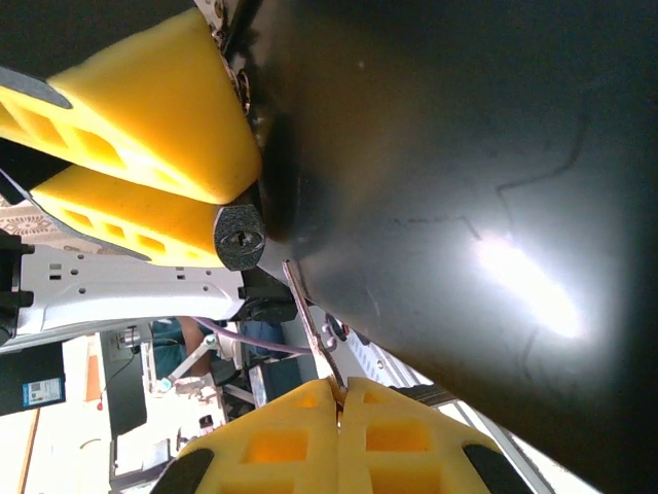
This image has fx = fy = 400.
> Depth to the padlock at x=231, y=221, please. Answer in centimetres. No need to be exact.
It's roughly 10 centimetres from the lens.
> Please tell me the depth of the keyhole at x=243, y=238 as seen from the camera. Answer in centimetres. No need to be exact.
About 10 centimetres.
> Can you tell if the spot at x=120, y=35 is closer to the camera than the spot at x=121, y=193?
yes
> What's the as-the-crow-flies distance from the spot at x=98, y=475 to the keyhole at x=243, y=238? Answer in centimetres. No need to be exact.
Around 385 centimetres.
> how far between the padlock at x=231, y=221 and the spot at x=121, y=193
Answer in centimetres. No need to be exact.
Around 5 centimetres, point to point.
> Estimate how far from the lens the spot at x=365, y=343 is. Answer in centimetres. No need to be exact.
It's roughly 48 centimetres from the lens.
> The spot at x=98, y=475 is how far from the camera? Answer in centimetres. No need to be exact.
303 centimetres.
